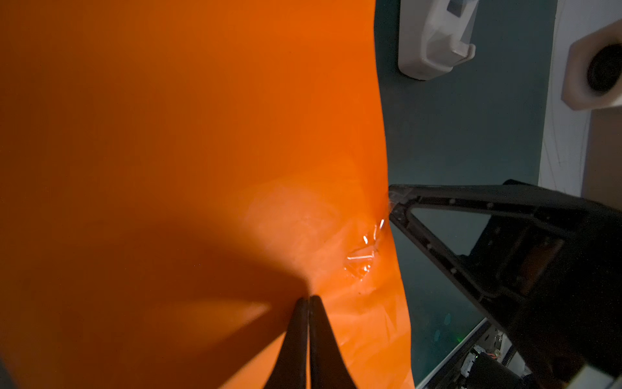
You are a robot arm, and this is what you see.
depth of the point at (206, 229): 7.1 centimeters
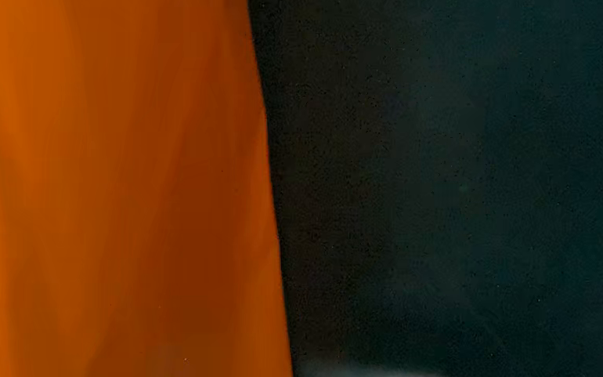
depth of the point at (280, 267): 12.5 centimeters
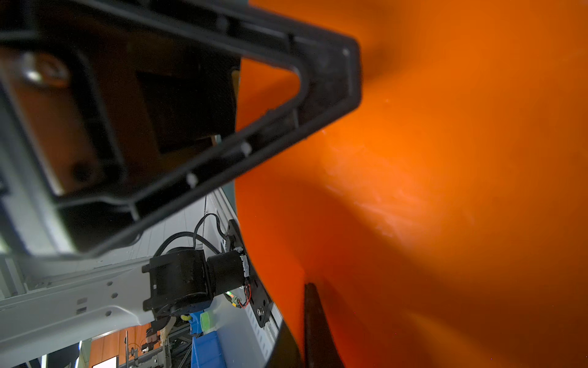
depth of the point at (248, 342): 38.7 centimeters
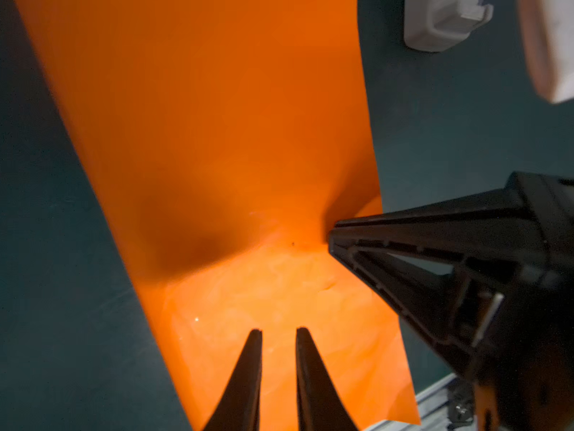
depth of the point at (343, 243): 13.3 centimeters
